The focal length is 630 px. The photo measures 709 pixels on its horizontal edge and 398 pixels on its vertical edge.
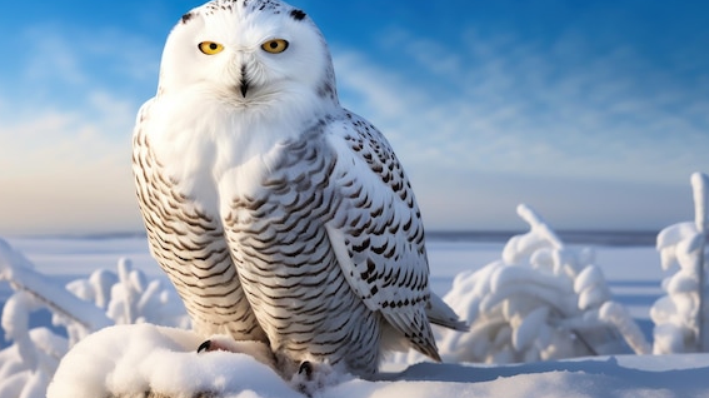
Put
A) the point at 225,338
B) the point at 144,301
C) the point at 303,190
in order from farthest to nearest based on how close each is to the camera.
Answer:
the point at 144,301, the point at 225,338, the point at 303,190

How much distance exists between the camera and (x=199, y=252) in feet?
4.19

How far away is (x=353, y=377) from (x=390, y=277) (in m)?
0.24

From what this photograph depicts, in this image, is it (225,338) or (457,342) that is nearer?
(225,338)

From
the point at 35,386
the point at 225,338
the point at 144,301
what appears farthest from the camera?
the point at 144,301

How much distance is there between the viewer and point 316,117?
1240 mm

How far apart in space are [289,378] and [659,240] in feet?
7.03

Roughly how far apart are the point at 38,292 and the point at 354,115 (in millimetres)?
1609

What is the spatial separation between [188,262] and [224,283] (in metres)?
0.09

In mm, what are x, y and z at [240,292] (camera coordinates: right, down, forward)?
(-247, 202, 1366)

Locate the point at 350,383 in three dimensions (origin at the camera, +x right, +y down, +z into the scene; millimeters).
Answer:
(-8, 386, 1313)

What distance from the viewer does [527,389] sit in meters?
1.18

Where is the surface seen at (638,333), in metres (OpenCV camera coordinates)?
(1.26, 0.60, 2.76)

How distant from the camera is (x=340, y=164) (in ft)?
4.01

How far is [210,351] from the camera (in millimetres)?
1394

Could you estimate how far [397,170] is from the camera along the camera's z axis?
1457mm

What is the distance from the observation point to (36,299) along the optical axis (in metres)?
2.42

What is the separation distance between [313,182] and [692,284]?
2.37 meters

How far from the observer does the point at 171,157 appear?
1.21 m

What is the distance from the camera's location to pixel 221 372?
1.24m

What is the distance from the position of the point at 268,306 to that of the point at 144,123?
0.46m

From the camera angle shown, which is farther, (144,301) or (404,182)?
(144,301)
